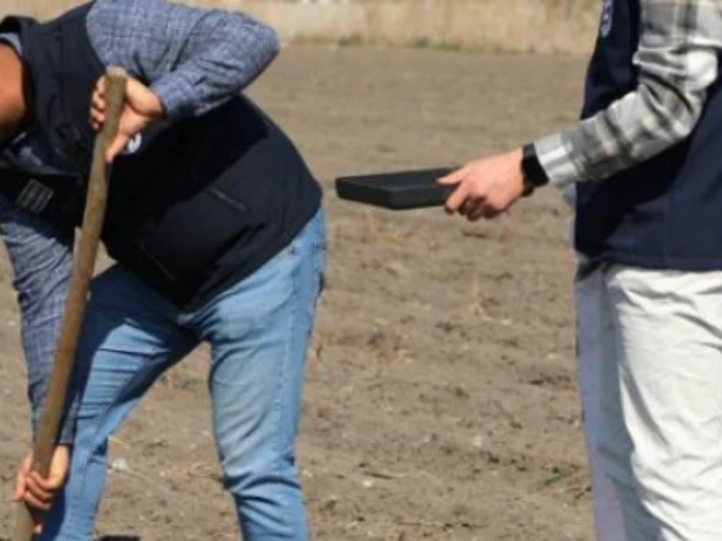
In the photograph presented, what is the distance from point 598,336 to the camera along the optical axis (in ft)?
12.7

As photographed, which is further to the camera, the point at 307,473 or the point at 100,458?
the point at 307,473

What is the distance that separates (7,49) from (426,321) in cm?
378

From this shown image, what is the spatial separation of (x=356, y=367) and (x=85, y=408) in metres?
2.67

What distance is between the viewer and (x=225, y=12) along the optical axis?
159 inches

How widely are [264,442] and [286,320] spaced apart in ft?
0.84

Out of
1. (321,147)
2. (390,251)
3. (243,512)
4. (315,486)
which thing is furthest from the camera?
(321,147)

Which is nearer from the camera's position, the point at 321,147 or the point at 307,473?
the point at 307,473

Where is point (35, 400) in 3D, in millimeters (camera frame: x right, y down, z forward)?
(-711, 283, 4417)

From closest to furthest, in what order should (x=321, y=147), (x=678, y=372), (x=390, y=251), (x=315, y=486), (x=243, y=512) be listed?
(x=678, y=372), (x=243, y=512), (x=315, y=486), (x=390, y=251), (x=321, y=147)

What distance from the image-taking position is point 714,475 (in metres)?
3.68

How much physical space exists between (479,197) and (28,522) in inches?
55.8

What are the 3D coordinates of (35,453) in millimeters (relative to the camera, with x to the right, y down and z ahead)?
(-693, 390, 4306)

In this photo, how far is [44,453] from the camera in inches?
169

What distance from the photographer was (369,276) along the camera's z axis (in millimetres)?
8495

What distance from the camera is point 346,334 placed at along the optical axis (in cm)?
741

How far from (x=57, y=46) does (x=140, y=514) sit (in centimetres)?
187

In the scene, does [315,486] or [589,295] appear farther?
[315,486]

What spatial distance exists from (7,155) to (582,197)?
119 cm

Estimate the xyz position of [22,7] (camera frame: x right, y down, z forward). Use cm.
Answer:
(-447, -347, 2673)

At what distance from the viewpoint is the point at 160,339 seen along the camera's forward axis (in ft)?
14.5

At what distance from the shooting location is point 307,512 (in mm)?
5523

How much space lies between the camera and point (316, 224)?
4.25 metres
